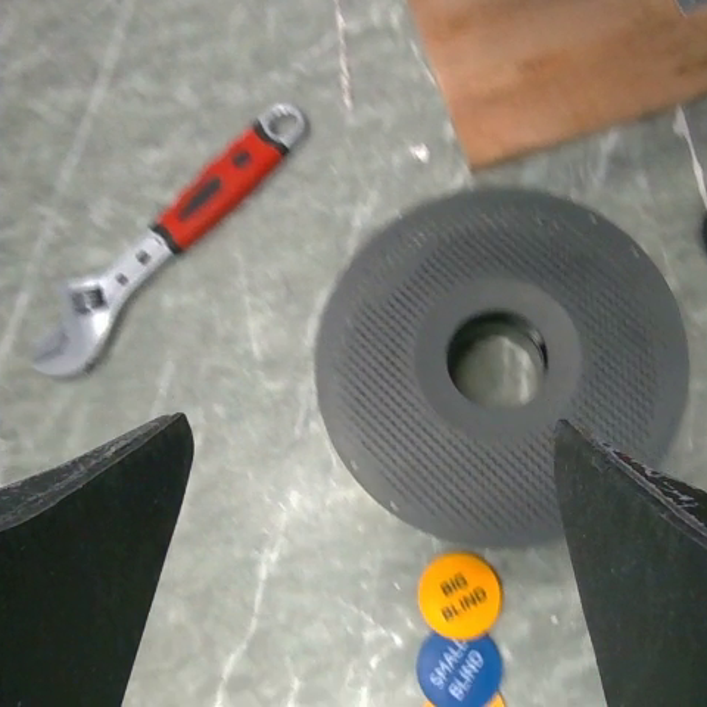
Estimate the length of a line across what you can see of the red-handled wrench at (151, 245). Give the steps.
Actual size ≈ 25.3 cm
Opposite edges: (37, 370), (281, 104)
Apparent size = √((281 − 37)² + (370 − 104)²) = 361 px
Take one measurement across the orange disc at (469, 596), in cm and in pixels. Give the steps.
Actual size ≈ 4.9 cm
Opposite edges: (419, 596), (501, 596)
Apparent size = 501 − 419 = 82 px
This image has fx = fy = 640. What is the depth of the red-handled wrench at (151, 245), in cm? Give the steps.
Depth = focal length × actual size ÷ apparent size = 640 × 25.3 ÷ 361 = 44.9 cm
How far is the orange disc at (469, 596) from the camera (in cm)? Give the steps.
Depth = focal length × actual size ÷ apparent size = 640 × 4.9 ÷ 82 = 38.2 cm
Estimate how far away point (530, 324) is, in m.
0.348
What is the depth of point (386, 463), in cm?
33.8
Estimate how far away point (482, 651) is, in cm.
37.0
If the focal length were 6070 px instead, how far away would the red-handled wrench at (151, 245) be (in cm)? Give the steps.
Depth = focal length × actual size ÷ apparent size = 6070 × 25.3 ÷ 361 = 425.4 cm
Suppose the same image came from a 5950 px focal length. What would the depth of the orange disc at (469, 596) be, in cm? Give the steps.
Depth = focal length × actual size ÷ apparent size = 5950 × 4.9 ÷ 82 = 355.5 cm
